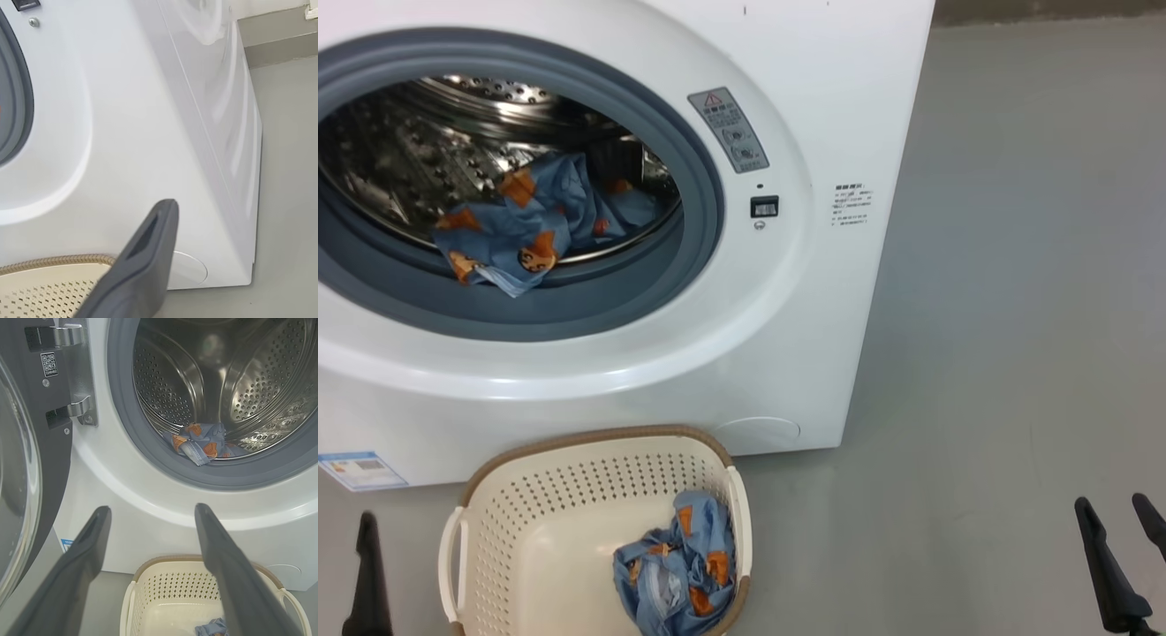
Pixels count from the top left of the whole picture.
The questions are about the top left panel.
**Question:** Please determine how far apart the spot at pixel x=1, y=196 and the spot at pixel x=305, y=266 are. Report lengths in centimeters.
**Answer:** 42.2 cm

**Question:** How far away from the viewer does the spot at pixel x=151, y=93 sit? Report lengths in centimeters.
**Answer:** 32.3 cm

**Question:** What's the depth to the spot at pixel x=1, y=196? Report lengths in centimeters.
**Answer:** 50.6 cm

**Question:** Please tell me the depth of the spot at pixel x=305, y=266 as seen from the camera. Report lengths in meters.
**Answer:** 0.497 m

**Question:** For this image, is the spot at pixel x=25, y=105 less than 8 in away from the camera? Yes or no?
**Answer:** no

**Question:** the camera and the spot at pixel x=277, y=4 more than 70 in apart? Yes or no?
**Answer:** no

